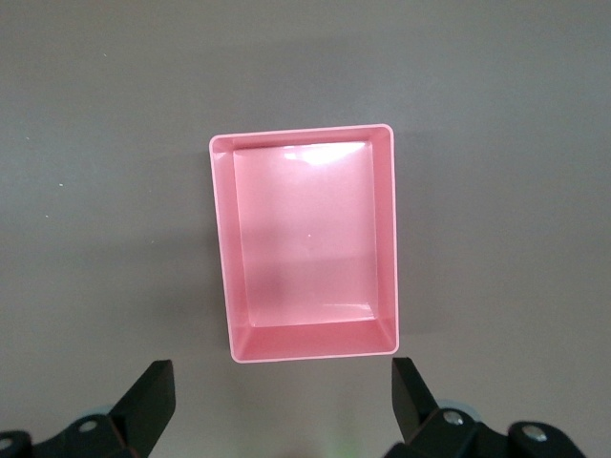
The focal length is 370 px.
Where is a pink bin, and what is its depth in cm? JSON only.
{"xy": [304, 197], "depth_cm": 59.2}
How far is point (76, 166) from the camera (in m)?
0.583
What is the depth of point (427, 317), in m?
0.625
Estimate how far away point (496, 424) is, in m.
0.661
